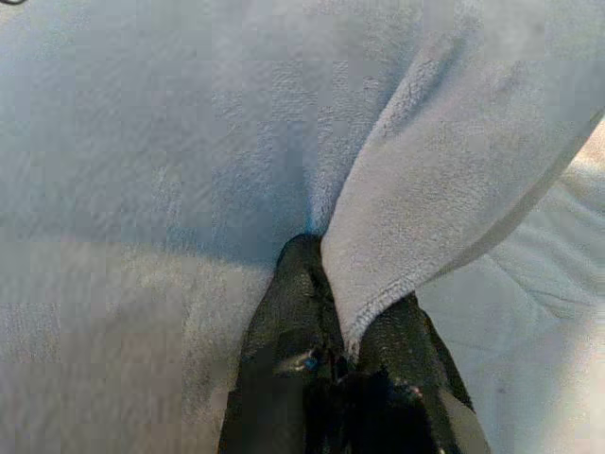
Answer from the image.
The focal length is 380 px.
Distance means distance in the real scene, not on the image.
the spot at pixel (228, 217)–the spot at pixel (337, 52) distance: 0.046 m
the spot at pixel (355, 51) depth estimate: 0.090 m
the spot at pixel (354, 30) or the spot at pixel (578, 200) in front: The spot at pixel (354, 30)
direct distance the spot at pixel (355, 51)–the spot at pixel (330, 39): 0.007 m
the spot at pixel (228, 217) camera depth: 0.085 m
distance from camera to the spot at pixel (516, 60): 0.088 m
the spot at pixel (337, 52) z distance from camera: 0.089 m
